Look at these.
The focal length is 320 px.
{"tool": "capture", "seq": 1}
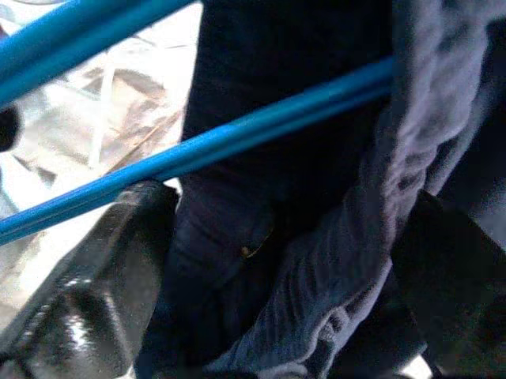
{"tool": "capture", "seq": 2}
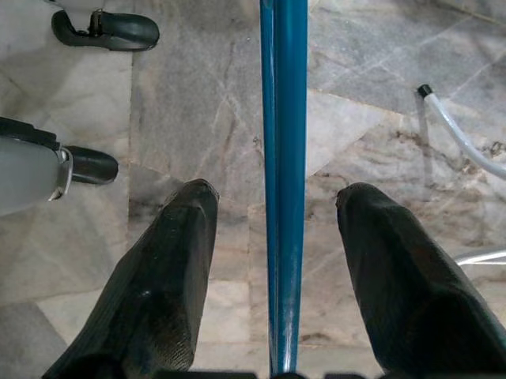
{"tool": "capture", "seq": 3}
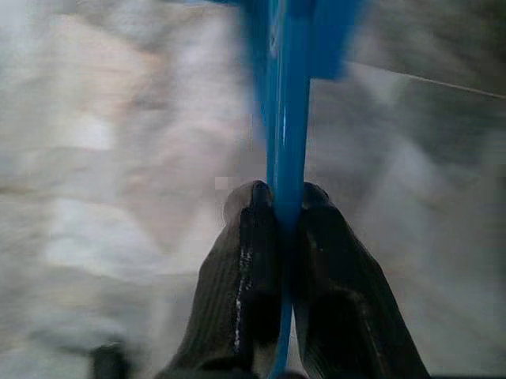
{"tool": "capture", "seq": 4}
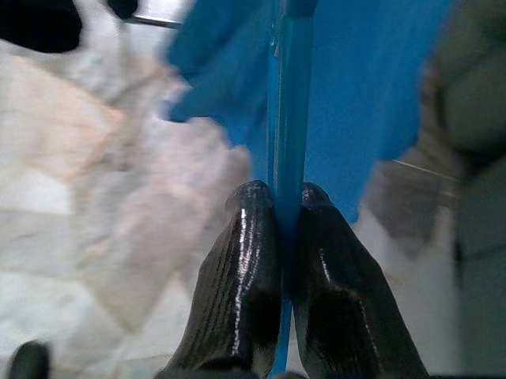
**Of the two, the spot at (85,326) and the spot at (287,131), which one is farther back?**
The spot at (85,326)

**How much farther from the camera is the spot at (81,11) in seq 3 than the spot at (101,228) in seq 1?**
843 mm

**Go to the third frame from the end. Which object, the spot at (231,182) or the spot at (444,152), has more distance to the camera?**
The spot at (444,152)

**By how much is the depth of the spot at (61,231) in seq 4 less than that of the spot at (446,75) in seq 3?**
134 mm

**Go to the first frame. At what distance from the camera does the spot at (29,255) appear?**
802 mm

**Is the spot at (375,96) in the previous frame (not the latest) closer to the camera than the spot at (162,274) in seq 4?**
No

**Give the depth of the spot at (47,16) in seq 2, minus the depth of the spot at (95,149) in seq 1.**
-287 mm

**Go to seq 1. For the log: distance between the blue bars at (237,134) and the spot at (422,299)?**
62 mm

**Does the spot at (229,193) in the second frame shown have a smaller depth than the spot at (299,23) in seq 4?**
No

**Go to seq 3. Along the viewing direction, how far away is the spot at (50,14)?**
916 mm

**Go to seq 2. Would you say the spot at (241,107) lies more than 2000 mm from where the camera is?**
No

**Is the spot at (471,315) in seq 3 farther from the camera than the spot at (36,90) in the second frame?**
Yes

